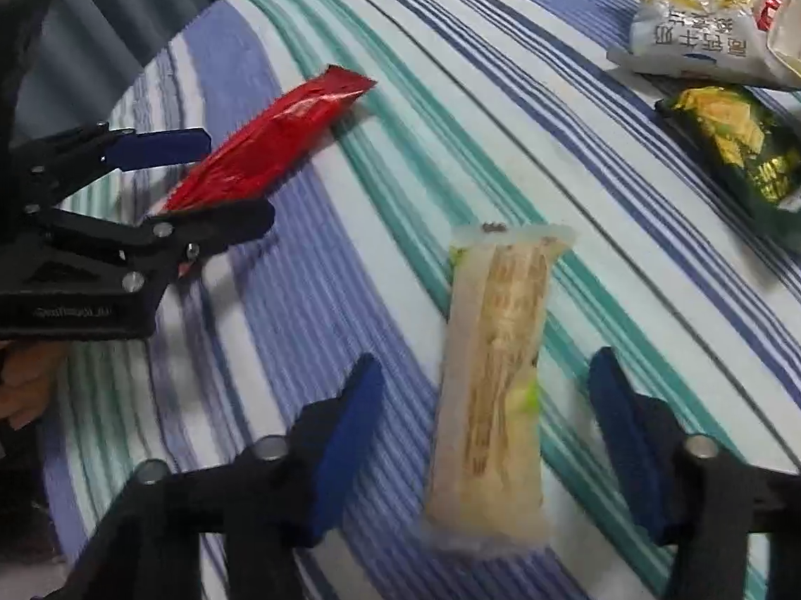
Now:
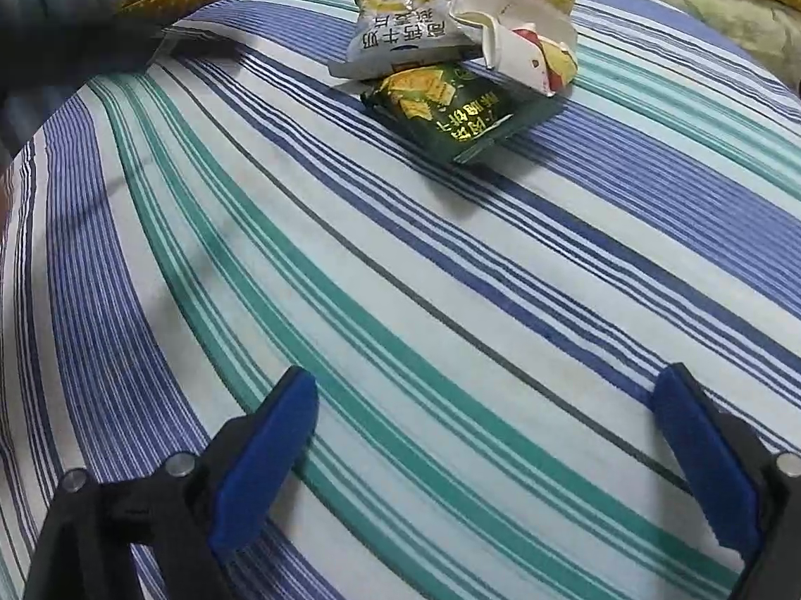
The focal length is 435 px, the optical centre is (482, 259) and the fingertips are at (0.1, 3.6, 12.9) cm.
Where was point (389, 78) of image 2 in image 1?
[690, 93]
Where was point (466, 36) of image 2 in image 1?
[768, 68]
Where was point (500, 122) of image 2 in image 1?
out of view
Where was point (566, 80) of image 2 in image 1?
out of view
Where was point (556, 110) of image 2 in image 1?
out of view
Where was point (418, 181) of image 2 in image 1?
[724, 232]
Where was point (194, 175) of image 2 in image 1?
[442, 149]
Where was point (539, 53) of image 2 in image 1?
out of view
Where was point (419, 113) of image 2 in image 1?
[734, 158]
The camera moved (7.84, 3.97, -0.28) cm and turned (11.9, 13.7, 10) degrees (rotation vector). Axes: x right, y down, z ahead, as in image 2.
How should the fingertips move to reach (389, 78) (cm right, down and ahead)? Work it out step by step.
In image 1: (690, 93)
Lens distortion: too large to triangulate
Depth by eye ~ 18.0 cm
Right of the camera ~ -4.1 cm
Down from the camera ~ -8.1 cm
From the fingertips = (right, down, depth) - fingertips = (-4.1, -8.1, 18.0) - (0.1, 3.6, 12.9) = (-4.2, -11.7, 5.1) cm
Would closing now pinch that exact spot? no
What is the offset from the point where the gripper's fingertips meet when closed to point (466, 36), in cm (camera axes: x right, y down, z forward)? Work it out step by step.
In image 1: (768, 68)
Lens distortion: too large to triangulate
Depth by eye ~ 18.6 cm
Right of the camera ~ -0.8 cm
Down from the camera ~ -10.5 cm
From the fingertips = (right, down, depth) - fingertips = (-0.8, -10.5, 18.6) - (0.1, 3.6, 12.9) = (-0.9, -14.1, 5.7) cm
Would closing now pinch that exact spot? no
